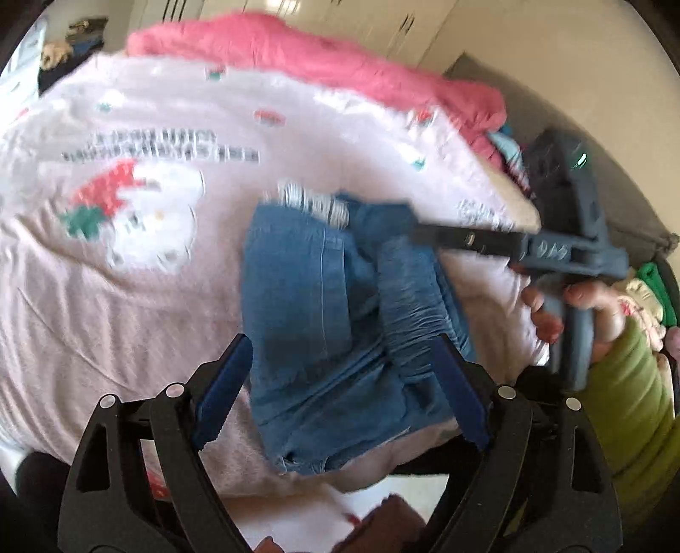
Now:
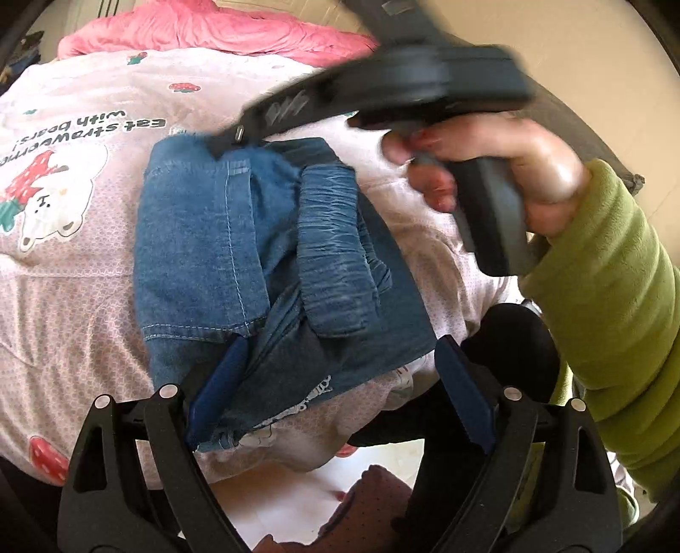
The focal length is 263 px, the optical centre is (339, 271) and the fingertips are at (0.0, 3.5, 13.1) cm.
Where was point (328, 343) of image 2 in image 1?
[407, 388]
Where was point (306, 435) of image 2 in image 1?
[372, 464]
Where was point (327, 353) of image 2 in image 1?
[407, 396]
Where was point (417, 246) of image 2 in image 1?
[477, 314]
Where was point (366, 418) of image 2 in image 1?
[417, 453]
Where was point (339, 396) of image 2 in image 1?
[406, 435]
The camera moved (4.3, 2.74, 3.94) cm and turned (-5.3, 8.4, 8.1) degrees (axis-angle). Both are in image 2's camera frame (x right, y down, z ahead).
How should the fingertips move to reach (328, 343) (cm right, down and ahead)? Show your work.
Match in image 1: (407, 388)
Lens distortion: too large to triangulate
Estimated depth ~ 12.3 cm
Right of the camera = (x - centre x) * depth / focal length = (328 - 339) * 12.3 / 263 = -0.5 cm
Down from the camera = (y - centre y) * depth / focal length = (343 - 271) * 12.3 / 263 = 3.4 cm
Offset = (right, down, depth) - fingertips = (-0.5, 3.4, 12.3) - (0.0, 3.5, 13.1) = (-0.5, -0.1, -0.8) cm
Would closing now pinch that exact spot? yes
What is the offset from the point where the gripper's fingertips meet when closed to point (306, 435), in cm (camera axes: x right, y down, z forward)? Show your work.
Match in image 1: (372, 464)
Lens distortion: too large to triangulate
Estimated depth ~ 13.8 cm
Right of the camera ~ -2.1 cm
Down from the camera ~ 10.1 cm
Offset = (right, down, depth) - fingertips = (-2.1, 10.1, 13.8) - (0.0, 3.5, 13.1) = (-2.1, 6.6, 0.7) cm
Would closing now pinch that exact spot? no
